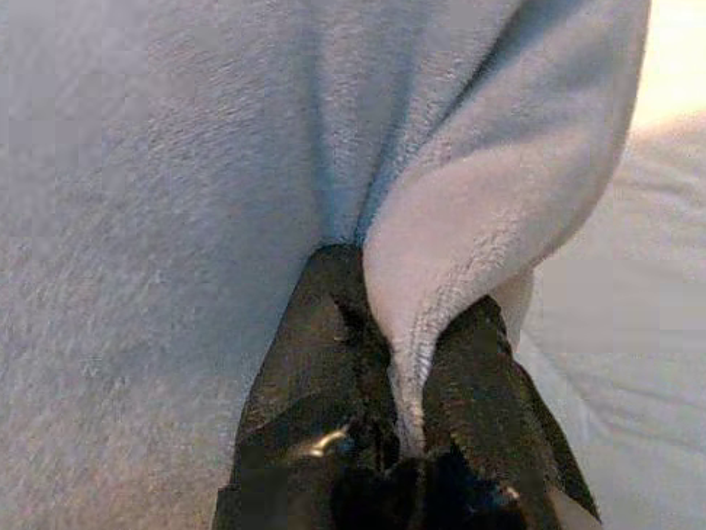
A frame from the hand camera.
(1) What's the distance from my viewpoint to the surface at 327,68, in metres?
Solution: It's roughly 0.082 metres from the lens.
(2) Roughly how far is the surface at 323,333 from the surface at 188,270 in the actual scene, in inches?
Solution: About 0.9 inches apart.
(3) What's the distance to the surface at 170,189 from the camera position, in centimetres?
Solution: It's 7.6 centimetres away.
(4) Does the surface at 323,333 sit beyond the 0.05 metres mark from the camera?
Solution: Yes.
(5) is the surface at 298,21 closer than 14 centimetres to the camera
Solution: Yes.
